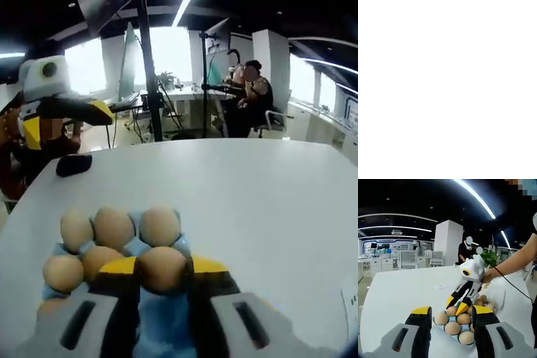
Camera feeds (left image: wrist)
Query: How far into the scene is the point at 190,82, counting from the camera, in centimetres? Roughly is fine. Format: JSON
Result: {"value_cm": 347}
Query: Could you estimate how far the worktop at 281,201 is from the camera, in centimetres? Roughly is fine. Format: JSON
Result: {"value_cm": 22}
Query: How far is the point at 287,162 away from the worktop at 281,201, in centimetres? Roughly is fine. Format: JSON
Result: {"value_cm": 17}
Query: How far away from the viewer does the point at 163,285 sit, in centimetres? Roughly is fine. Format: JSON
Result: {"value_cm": 9}
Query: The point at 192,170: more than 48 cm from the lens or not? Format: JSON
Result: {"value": false}
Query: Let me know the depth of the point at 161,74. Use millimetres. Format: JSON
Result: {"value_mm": 2274}
